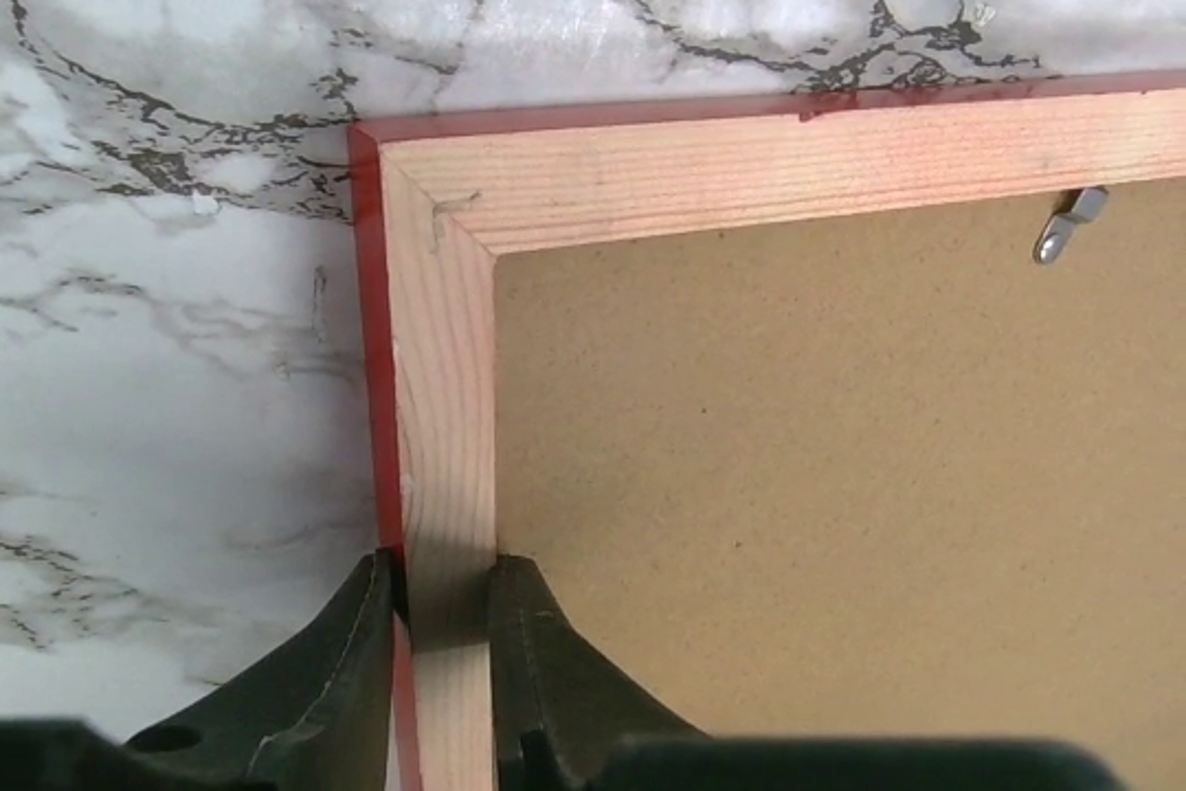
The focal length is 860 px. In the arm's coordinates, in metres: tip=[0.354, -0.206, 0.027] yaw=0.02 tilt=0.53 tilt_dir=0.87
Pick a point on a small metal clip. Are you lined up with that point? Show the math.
Small metal clip: pixel (1086, 203)
Spot straight below the gripper: (430, 544)
Error right in the image ~ 0.126 m
Error up in the image ~ 0.056 m
Image right, in the arm's axes = (cos(yaw), sin(yaw)) = (cos(0.02), sin(0.02)) = (1.000, 0.020)
Image up, in the arm's axes = (-sin(yaw), cos(yaw)) = (-0.020, 1.000)
Move = error right * image right + error up * image up = 0.126 * (1.000, 0.020) + 0.056 * (-0.020, 1.000) = (0.125, 0.059) m
New position = tip + move = (0.354, -0.206) + (0.125, 0.059) = (0.479, -0.147) m
Length of the move = sqrt(0.125**2 + 0.059**2) = 0.138 m
Lined up (within 0.02 m)? 0.138 >= 0.02, so no
